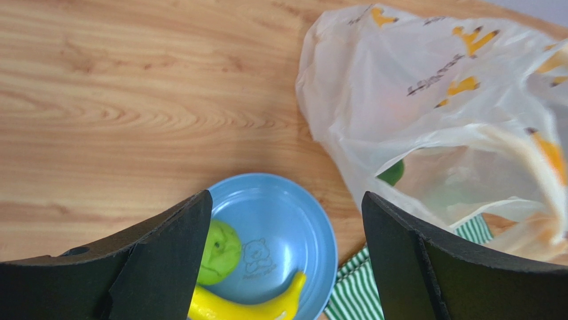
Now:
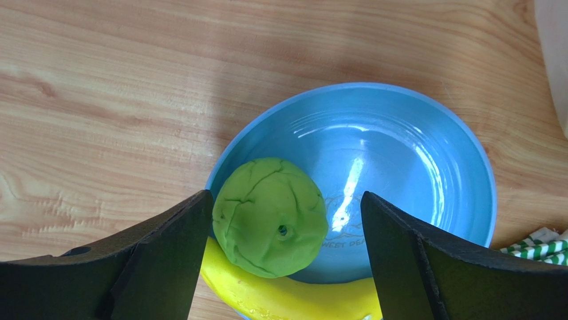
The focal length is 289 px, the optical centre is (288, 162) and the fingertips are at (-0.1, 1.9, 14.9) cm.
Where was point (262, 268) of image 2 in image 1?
[209, 268]
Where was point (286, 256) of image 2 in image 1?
[220, 258]
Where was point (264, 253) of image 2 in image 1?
[208, 258]
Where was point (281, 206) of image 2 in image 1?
[213, 230]
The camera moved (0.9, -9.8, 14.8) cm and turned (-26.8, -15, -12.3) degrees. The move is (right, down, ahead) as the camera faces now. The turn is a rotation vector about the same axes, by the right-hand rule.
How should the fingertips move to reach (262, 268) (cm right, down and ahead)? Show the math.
Match in image 1: (209, 268)
Lens distortion: small
With the camera's turn undone = (209, 268) rotated by (26.8, 15, 12.3) degrees = (284, 118)
Shift in y = 118 - 268 = -150 px
Pixels from centre = 118 - 162 = -44 px
Depth = (focal length * move down - pixels from centre * move ahead) / shift = (289 * (-9.8) - (-44) * 14.8) / (-150) = (-2832.2 - (-651.2)) / (-150) = -2181 / (-150) = 14.5 cm
Right of the camera = (x - centre x) * depth / focal length = (262 - 288) * 14.5 / 289 = -1.3 cm
Down from the camera = (y - centre y) * depth / focal length = (268 - 162) * 14.5 / 289 = 5.3 cm
From the fingertips = (right, down, depth) - fingertips = (-1.3, 5.3, 14.5) - (-0.1, 1.9, 14.9) = (-1.2, 3.4, -0.4) cm
If I closed now, would that point be between the fingertips? no
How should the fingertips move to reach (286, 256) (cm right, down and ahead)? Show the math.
Match in image 1: (220, 258)
Lens distortion: small
With the camera's turn undone = (220, 258) rotated by (26.8, 15, 12.3) degrees = (295, 111)
Shift in y = 111 - 256 = -145 px
Pixels from centre = 111 - 162 = -51 px
Depth = (focal length * move down - pixels from centre * move ahead) / shift = (289 * (-9.8) - (-51) * 14.8) / (-145) = (-2832.2 - (-754.8)) / (-145) = -2077.4 / (-145) = 14.3 cm
Right of the camera = (x - centre x) * depth / focal length = (286 - 288) * 14.3 / 289 = -0.1 cm
Down from the camera = (y - centre y) * depth / focal length = (256 - 162) * 14.3 / 289 = 4.7 cm
From the fingertips = (right, down, depth) - fingertips = (-0.1, 4.7, 14.3) - (-0.1, 1.9, 14.9) = (0.0, 2.8, -0.6) cm
If I closed now, would that point be between the fingertips? maybe
